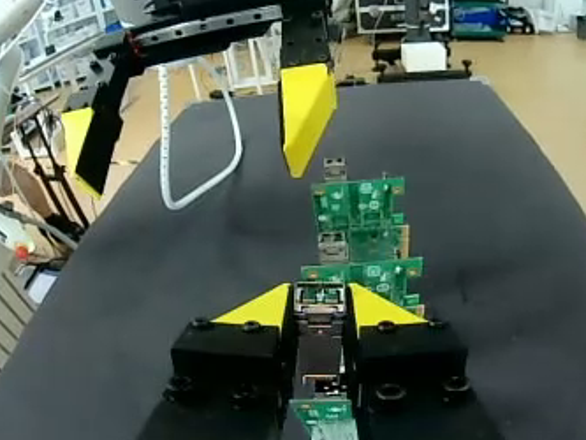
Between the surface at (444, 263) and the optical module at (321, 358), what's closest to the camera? The optical module at (321, 358) sits closer.
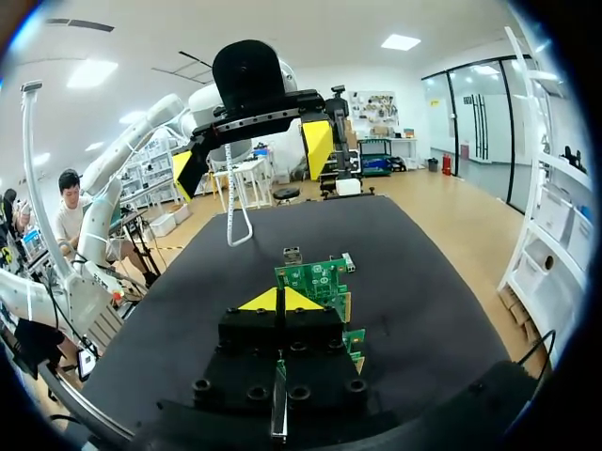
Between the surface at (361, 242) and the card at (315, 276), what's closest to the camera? The card at (315, 276) sits closer.
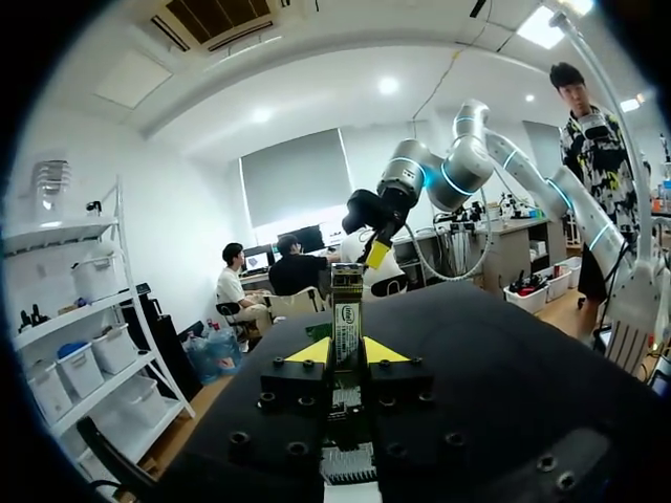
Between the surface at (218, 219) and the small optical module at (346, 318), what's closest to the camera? The small optical module at (346, 318) sits closer.
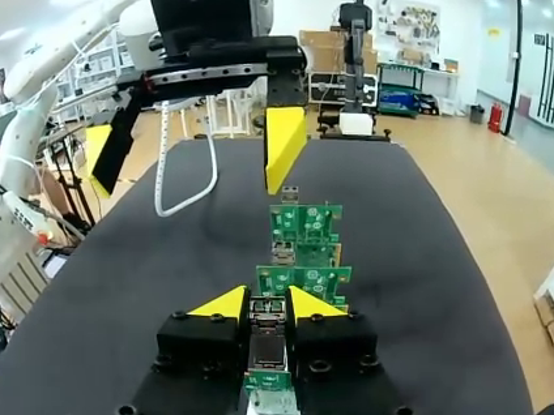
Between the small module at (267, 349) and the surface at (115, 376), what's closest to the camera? The small module at (267, 349) sits closer.
